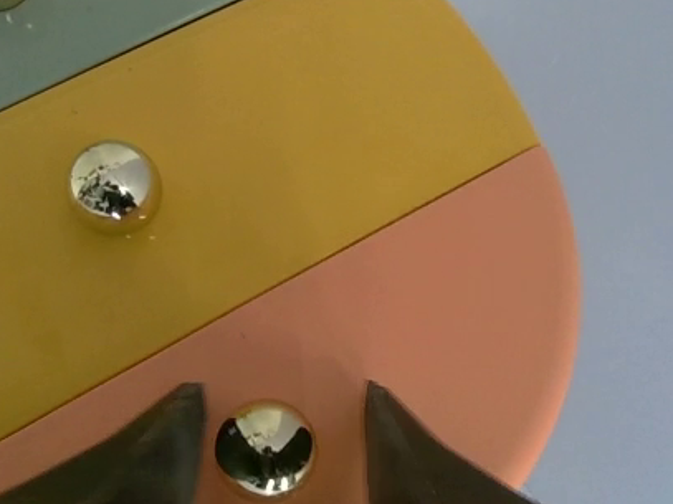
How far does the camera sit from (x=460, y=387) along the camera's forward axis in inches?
6.03

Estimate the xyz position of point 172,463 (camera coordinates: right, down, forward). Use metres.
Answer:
(-0.030, 0.039, 0.114)

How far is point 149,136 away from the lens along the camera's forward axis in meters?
0.168

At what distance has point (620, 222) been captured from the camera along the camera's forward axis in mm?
348

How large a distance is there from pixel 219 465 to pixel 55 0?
13.4 cm

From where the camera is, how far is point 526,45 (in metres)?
0.361

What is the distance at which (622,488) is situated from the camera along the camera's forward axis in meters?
0.401

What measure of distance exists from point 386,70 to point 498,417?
9.6 cm

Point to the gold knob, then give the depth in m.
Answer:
[263,445], 0.136 m

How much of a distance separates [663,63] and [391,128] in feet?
0.640

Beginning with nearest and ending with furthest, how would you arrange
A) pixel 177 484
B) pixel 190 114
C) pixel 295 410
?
pixel 177 484 < pixel 295 410 < pixel 190 114

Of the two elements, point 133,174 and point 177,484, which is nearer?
point 177,484

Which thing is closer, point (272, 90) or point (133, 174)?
point (133, 174)

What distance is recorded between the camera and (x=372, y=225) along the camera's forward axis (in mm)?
165

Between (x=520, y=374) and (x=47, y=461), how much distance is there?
112 millimetres

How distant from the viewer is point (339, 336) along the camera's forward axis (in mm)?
154

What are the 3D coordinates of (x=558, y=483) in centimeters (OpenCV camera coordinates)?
(15.5, 16.2, 44.4)

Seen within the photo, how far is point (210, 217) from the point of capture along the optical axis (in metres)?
0.161
